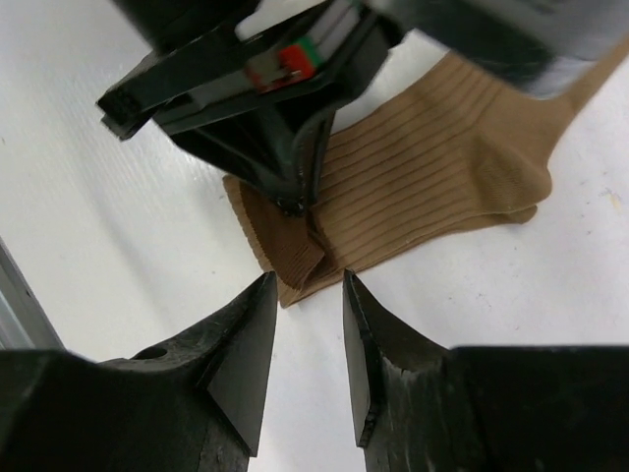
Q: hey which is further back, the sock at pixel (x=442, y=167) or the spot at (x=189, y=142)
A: sock at pixel (x=442, y=167)
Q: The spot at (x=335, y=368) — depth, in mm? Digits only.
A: 236
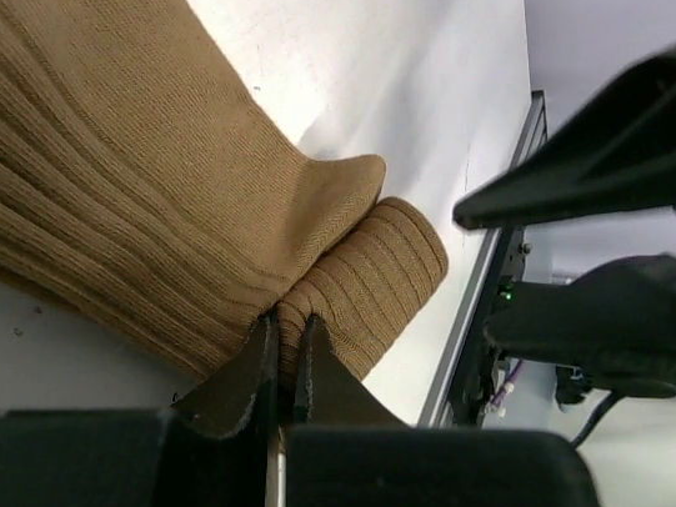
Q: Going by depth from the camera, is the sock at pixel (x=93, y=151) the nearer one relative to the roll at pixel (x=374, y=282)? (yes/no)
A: yes
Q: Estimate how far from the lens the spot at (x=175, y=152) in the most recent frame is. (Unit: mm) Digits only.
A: 115
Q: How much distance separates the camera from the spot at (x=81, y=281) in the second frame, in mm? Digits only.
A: 96
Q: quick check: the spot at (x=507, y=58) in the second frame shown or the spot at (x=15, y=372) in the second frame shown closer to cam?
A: spot at (x=15, y=372) in the second frame shown
